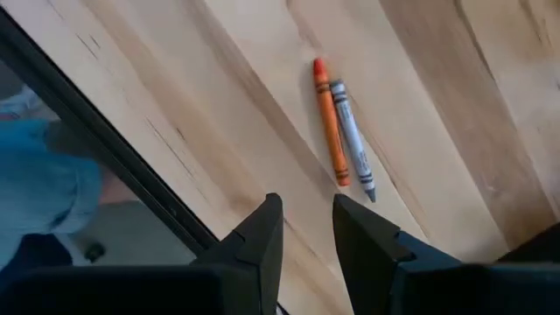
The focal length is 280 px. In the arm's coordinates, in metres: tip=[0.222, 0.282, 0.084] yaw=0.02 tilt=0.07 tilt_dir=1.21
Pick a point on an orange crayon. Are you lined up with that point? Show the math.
Orange crayon: pixel (330, 122)
Going straight down, the gripper lands at: (297, 146)
Gap right in the image ≈ 0.021 m
Gap up in the image ≈ 0.019 m
Image right, in the arm's axes = (cos(yaw), sin(yaw)) = (cos(0.02), sin(0.02)) = (1.000, 0.020)
Image up, in the arm's axes = (-sin(yaw), cos(yaw)) = (-0.020, 1.000)
Move = gap right · image right + gap up · image up = 0.021 · (1.000, 0.020) + 0.019 · (-0.020, 1.000) = (0.021, 0.019) m
Goal = tip + move = (0.222, 0.282) + (0.021, 0.019) = (0.243, 0.301) m
Distance to move = √(0.021² + 0.019²) = 0.028 m
Lined up (within 0.02 m)? 0.028 ≥ 0.02, so no
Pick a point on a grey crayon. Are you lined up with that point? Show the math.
Grey crayon: pixel (352, 140)
Going straight down, the gripper lands at: (297, 146)
Gap right in the image ≈ 0.036 m
Gap up in the image ≈ 0.006 m
Image right, in the arm's axes = (cos(yaw), sin(yaw)) = (cos(0.02), sin(0.02)) = (1.000, 0.020)
Image up, in the arm's axes = (-sin(yaw), cos(yaw)) = (-0.020, 1.000)
Move = gap right · image right + gap up · image up = 0.036 · (1.000, 0.020) + 0.006 · (-0.020, 1.000) = (0.036, 0.007) m
Goal = tip + move = (0.222, 0.282) + (0.036, 0.007) = (0.258, 0.289) m
Distance to move = √(0.036² + 0.007²) = 0.037 m
Lined up (within 0.02 m)? 0.037 ≥ 0.02, so no
